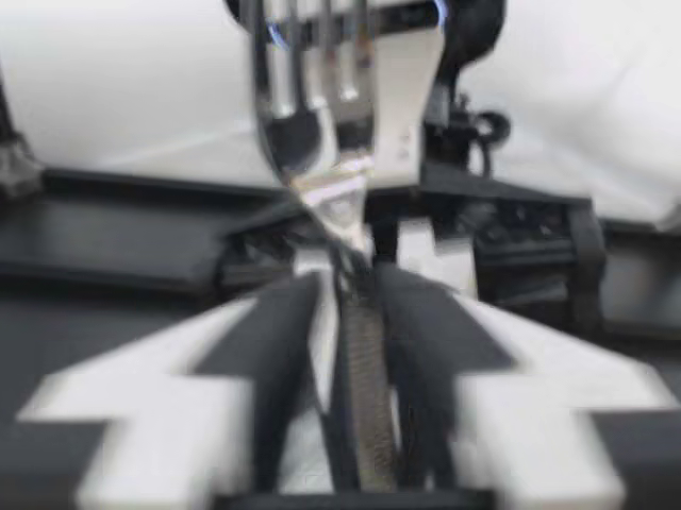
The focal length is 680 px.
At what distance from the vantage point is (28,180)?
2.375 feet

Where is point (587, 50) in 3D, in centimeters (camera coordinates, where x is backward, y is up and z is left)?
(-75.4, 22.4, -25.1)

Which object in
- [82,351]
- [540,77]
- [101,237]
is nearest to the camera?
[82,351]

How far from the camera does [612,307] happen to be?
622 millimetres

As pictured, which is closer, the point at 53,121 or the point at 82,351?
the point at 82,351

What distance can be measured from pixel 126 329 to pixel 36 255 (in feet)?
0.477

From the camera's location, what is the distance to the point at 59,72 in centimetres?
75.8

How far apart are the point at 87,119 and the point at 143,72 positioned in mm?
85

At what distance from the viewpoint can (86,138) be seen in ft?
2.637

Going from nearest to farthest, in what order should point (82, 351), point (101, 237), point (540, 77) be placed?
point (82, 351) → point (101, 237) → point (540, 77)

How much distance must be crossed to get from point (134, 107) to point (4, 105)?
0.148 m

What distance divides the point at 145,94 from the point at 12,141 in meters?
0.160

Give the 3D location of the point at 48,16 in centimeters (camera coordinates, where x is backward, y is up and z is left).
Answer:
(-72.3, 25.2, 33.4)

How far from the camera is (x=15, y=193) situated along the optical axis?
72.0 cm

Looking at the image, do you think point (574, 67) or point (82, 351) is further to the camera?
point (574, 67)

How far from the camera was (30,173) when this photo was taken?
0.726 m

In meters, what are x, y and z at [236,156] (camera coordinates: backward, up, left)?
(-0.832, 0.116, 0.153)

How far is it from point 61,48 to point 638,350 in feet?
2.186

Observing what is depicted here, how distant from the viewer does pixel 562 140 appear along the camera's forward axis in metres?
0.814

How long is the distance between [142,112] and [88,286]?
0.291 meters

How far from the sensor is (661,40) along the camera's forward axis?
0.730 metres

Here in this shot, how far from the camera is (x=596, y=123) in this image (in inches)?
31.07
